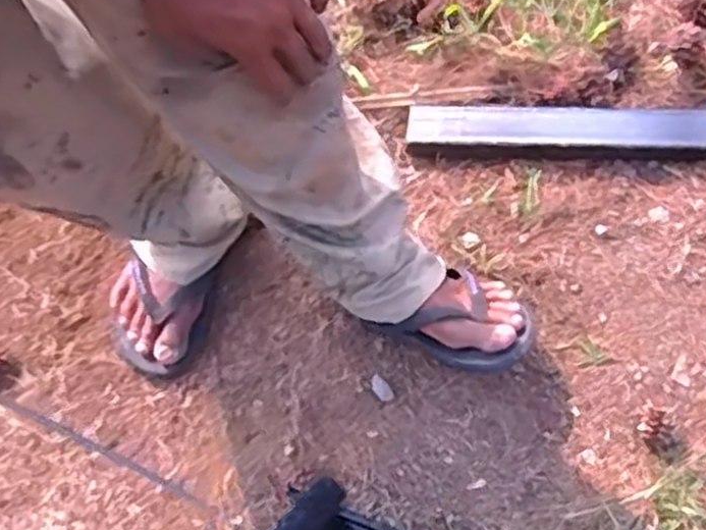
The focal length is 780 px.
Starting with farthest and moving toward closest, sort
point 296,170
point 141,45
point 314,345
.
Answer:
point 314,345 > point 296,170 > point 141,45

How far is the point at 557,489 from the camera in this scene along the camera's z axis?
81.0 centimetres

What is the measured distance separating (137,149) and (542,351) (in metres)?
0.461

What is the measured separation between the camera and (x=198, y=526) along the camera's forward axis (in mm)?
914

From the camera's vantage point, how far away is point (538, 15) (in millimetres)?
1037

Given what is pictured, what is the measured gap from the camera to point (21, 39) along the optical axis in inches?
25.79

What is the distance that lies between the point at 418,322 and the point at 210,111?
0.293 m

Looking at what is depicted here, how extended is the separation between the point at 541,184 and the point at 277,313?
0.358 metres

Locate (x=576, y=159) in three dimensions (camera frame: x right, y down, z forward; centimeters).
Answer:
(27.9, -13.4, 95.7)

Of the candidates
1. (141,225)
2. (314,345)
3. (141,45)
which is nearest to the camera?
(141,45)

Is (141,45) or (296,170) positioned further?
(296,170)

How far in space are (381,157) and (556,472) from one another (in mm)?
385

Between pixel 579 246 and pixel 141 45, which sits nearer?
pixel 141 45

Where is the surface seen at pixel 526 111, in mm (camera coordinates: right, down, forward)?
(219, -194, 980)

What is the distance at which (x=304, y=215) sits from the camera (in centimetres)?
80.7

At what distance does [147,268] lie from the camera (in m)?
0.987

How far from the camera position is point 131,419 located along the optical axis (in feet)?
3.238

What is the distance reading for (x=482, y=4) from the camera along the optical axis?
1040 mm

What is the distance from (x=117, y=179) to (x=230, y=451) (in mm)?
322

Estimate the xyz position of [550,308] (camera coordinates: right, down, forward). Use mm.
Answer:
(232, 50, 895)

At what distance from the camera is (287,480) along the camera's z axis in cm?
89.7

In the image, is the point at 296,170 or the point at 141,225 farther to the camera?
the point at 141,225

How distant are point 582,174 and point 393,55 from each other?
1.010ft
